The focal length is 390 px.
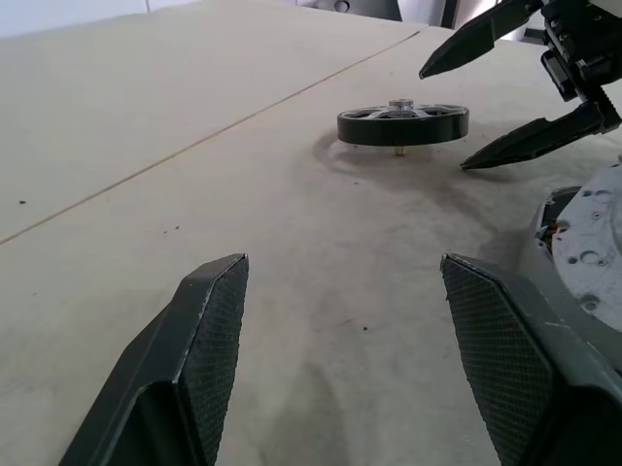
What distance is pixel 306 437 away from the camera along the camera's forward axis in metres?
0.11

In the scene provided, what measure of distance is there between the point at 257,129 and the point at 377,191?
0.11 meters

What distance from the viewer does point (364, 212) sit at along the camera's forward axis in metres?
0.20

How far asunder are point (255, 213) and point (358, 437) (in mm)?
117

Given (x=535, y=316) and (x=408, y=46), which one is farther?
(x=408, y=46)

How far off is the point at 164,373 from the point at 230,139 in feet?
0.71

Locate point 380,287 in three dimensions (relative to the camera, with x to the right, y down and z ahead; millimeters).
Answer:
(28, 21, 155)

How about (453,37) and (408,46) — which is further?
(408,46)

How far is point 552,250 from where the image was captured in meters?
0.14

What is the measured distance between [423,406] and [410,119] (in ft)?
0.52

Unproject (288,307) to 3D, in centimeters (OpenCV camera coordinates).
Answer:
(-0.8, 2.8, 14.7)

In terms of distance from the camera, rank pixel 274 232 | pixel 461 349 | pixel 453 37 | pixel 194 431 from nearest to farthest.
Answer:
pixel 194 431 → pixel 461 349 → pixel 274 232 → pixel 453 37

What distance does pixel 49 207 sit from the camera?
194mm

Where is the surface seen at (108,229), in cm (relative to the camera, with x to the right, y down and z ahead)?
(-9.7, -0.3, 18.2)

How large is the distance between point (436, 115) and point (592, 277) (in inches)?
5.10

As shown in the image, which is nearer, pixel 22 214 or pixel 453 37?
pixel 22 214

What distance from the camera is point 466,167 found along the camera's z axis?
0.739 ft

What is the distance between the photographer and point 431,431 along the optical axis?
0.11 m

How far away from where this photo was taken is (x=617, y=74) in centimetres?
18.9

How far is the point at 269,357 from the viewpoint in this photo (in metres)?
0.13

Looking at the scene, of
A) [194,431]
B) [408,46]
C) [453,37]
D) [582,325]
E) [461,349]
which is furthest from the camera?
[408,46]

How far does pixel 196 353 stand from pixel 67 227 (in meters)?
0.16

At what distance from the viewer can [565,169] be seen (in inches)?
8.86
